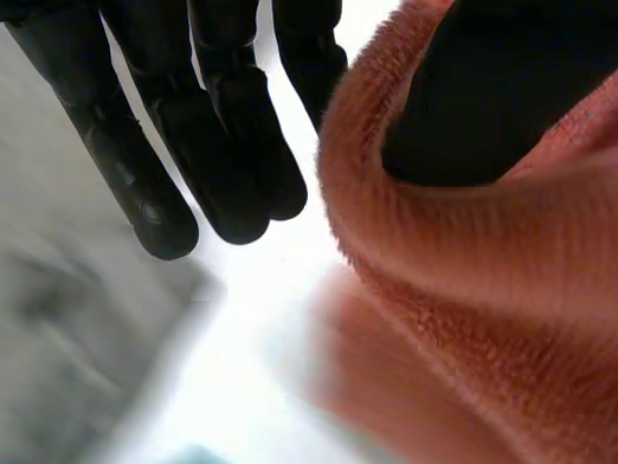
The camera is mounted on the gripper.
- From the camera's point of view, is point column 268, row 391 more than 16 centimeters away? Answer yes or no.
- Yes.
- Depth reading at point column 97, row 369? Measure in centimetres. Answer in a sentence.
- Point column 97, row 369 sits about 34.9 centimeters away.
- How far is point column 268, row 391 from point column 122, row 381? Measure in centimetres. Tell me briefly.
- Straight line: 12.8 centimeters.
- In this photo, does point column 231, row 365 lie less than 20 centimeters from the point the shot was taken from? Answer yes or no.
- No.
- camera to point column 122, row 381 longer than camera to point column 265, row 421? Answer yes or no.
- Yes.
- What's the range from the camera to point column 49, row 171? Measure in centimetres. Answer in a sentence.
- Its depth is about 54.9 centimeters.
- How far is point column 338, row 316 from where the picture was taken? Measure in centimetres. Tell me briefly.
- Somewhere near 28.9 centimeters.
